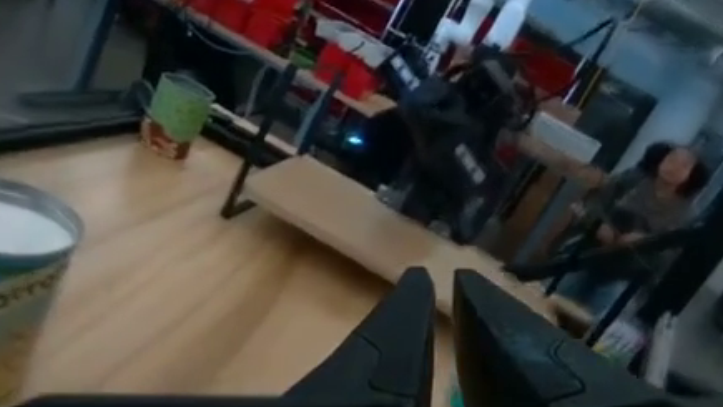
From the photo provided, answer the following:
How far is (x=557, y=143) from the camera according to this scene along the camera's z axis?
2.240 metres

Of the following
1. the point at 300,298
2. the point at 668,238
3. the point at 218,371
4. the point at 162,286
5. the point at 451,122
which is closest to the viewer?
the point at 218,371

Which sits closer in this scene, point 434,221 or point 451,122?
point 451,122

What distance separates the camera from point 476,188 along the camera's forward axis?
1.915 ft

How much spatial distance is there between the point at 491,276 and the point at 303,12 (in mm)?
1950

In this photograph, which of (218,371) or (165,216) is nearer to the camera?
(218,371)

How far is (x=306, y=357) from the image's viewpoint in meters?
0.438

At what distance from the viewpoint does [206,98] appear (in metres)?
0.666

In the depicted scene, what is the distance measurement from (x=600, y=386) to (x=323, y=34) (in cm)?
234.1

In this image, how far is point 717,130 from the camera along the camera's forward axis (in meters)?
4.372

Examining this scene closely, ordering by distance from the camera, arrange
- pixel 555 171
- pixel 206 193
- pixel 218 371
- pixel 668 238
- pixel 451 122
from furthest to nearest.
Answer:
pixel 555 171 → pixel 668 238 → pixel 206 193 → pixel 451 122 → pixel 218 371

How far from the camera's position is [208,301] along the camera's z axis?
1.460ft

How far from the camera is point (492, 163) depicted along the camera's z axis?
0.577m

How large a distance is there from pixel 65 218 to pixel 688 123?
5.144 metres

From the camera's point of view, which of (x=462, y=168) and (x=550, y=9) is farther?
(x=550, y=9)

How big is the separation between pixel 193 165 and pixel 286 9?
1.820 metres

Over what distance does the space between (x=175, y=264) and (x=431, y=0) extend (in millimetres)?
4187

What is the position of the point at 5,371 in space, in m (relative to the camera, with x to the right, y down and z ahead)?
(-0.172, 0.081, 0.272)

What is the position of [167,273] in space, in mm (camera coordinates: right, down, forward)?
(-159, 57, 454)

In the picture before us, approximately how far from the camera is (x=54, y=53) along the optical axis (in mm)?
3356

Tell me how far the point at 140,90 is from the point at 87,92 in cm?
265.5

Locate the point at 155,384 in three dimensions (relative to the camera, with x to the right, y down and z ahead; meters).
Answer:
(-0.127, 0.112, 0.342)

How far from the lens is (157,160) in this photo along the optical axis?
0.641m
